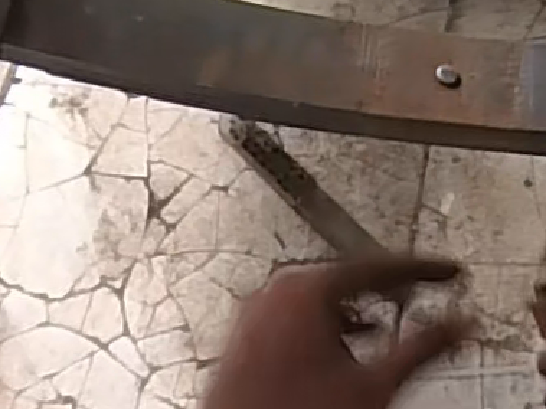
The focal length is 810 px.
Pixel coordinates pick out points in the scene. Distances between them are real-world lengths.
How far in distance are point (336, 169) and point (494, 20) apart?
0.22m

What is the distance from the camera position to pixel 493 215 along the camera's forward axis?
70.9 centimetres

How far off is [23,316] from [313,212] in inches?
10.14

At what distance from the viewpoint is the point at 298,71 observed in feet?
1.58

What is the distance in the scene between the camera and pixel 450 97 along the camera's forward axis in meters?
0.48

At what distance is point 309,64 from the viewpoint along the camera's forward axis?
1.581 ft

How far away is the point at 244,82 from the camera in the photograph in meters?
0.47

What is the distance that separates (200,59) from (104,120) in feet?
1.03

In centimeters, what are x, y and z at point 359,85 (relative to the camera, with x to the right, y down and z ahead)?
(5.2, -7.2, 48.2)

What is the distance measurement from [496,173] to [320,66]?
0.985 ft

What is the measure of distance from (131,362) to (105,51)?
323 millimetres

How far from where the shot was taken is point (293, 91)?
47.7cm

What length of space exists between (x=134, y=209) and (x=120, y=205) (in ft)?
0.04

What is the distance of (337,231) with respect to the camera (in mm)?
703

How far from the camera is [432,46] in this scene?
49.2 cm

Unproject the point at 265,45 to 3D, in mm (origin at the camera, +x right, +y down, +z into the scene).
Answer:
(-4, -96, 480)

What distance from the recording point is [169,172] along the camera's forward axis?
0.75 meters

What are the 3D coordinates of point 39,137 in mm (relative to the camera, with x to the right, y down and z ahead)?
(-212, -63, 770)
